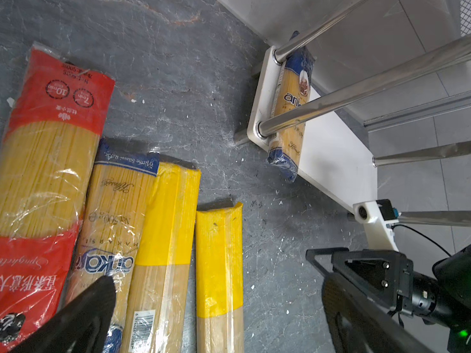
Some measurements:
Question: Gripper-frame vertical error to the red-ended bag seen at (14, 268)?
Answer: down 3.0 in

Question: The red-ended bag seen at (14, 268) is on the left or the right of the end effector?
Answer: left

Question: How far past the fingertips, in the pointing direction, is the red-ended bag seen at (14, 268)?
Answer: 3.0 in

